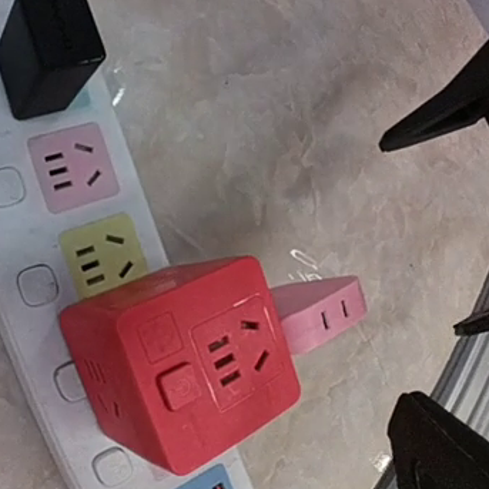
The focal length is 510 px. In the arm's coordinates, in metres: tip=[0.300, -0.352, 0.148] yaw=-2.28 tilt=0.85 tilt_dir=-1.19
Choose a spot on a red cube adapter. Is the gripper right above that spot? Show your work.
Red cube adapter: at (180, 351)
Spot straight below the gripper: (56, 377)
Offset right in the image ≈ 0.024 m
Offset up in the image ≈ 0.013 m
Image right, in the arm's axes = (cos(yaw), sin(yaw)) = (cos(-2.28), sin(-2.28)) = (-0.651, -0.759)
Image up, in the arm's axes = (-sin(yaw), cos(yaw)) = (0.759, -0.651)
Move = offset right * image right + offset up * image up = 0.024 * (-0.651, -0.759) + 0.013 * (0.759, -0.651) = (-0.006, -0.027) m
Target = tip + move = (0.300, -0.352) + (-0.006, -0.027) = (0.294, -0.379) m
Length of the move = sqrt((-0.006)^2 + (-0.027)^2) = 0.028 m
Lined up (within 0.02 m)? 0.028 >= 0.02, so no
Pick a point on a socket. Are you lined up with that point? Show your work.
Socket: at (104, 254)
Spot straight below the gripper: (56, 377)
Offset right in the image ≈ 0.020 m
Offset up in the image ≈ 0.050 m
Image right, in the arm's axes = (cos(yaw), sin(yaw)) = (cos(-2.28), sin(-2.28)) = (-0.651, -0.759)
Image up, in the arm's axes = (-sin(yaw), cos(yaw)) = (0.759, -0.651)
Move = offset right * image right + offset up * image up = 0.020 * (-0.651, -0.759) + 0.050 * (0.759, -0.651) = (0.025, -0.048) m
Target = tip + move = (0.300, -0.352) + (0.025, -0.048) = (0.325, -0.400) m
Length of the move = sqrt(0.025^2 + (-0.048)^2) = 0.054 m
Lined up (within 0.02 m)? 0.054 >= 0.02, so no
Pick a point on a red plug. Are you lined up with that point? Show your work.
Red plug: at (320, 308)
Spot straight below the gripper: (56, 377)
Offset right in the image ≈ 0.088 m
Offset up in the image ≈ 0.025 m
Image right, in the arm's axes = (cos(yaw), sin(yaw)) = (cos(-2.28), sin(-2.28)) = (-0.651, -0.759)
Image up, in the arm's axes = (-sin(yaw), cos(yaw)) = (0.759, -0.651)
Move = offset right * image right + offset up * image up = 0.088 * (-0.651, -0.759) + 0.025 * (0.759, -0.651) = (-0.038, -0.083) m
Target = tip + move = (0.300, -0.352) + (-0.038, -0.083) = (0.262, -0.435) m
Length of the move = sqrt((-0.038)^2 + (-0.083)^2) = 0.091 m
Lined up (within 0.02 m)? 0.091 >= 0.02, so no
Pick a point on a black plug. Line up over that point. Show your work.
Black plug: at (50, 52)
Spot straight below the gripper: (56, 377)
Offset right in the image ≈ -0.019 m
Offset up in the image ≈ 0.111 m
Image right, in the arm's axes = (cos(yaw), sin(yaw)) = (cos(-2.28), sin(-2.28)) = (-0.651, -0.759)
Image up, in the arm's axes = (-sin(yaw), cos(yaw)) = (0.759, -0.651)
Move = offset right * image right + offset up * image up = -0.019 * (-0.651, -0.759) + 0.111 * (0.759, -0.651) = (0.097, -0.058) m
Target = tip + move = (0.300, -0.352) + (0.097, -0.058) = (0.397, -0.410) m
Length of the move = sqrt(0.097^2 + (-0.058)^2) = 0.113 m
Lined up already (within 0.02 m)? 0.113 >= 0.02, so no
